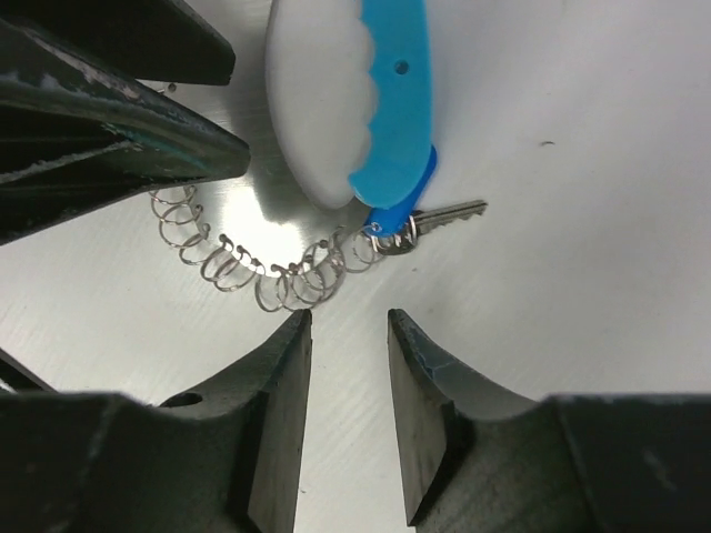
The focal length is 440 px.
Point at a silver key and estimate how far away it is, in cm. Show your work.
Position in the image: (423, 221)
Opposite edges: (376, 250), (470, 201)
Apparent size = √((470 - 376)² + (250 - 201)²) = 106 px
Physical size ≈ 4.7 cm
Depth = focal length × physical size / apparent size = 440 × 4.7 / 106 = 19.5 cm
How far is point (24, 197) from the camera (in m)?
0.102
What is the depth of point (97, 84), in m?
0.079
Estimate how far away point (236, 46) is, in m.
0.193
